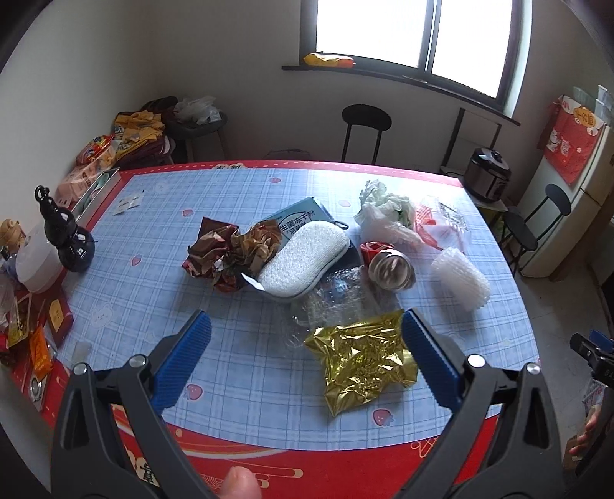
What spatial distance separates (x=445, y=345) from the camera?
0.077 metres

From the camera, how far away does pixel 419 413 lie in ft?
0.782

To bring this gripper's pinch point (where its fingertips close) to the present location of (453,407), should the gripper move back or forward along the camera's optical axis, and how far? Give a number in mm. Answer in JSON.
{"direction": "back", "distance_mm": 75}

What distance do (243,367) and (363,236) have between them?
0.947 feet

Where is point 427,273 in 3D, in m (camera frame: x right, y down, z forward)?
(0.222, 0.051, 0.397)

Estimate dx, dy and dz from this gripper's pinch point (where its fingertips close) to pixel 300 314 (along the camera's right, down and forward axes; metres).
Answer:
(-0.009, 0.056, 0.178)

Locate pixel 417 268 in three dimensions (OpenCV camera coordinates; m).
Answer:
(0.203, 0.041, 0.403)

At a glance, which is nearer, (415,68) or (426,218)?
(426,218)

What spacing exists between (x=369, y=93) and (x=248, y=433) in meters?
1.399

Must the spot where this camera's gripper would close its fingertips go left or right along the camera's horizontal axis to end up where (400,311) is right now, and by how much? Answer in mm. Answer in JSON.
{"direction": "right", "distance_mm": 125}

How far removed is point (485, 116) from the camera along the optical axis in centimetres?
100.6

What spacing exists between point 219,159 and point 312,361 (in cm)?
131.2

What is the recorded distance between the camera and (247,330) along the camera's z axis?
1.057ft

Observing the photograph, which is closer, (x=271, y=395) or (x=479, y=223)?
(x=271, y=395)

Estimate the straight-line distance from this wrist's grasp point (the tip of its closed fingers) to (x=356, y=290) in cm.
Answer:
20.3

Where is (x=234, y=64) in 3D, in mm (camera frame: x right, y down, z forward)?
(-385, -957, 926)

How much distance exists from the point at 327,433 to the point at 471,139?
5.523ft

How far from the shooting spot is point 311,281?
1.015 ft

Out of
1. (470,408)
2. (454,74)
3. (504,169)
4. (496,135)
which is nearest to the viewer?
(470,408)

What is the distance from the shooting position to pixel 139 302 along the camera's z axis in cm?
33.3

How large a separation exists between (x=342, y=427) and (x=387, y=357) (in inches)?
4.39

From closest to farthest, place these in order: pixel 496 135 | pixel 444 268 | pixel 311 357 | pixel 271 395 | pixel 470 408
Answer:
pixel 470 408 < pixel 271 395 < pixel 311 357 < pixel 444 268 < pixel 496 135

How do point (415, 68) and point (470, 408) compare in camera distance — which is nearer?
point (470, 408)

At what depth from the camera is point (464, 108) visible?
1.010 metres

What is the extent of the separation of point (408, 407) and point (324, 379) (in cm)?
12.8

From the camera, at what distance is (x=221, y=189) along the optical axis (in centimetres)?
54.2

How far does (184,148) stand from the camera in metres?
1.012
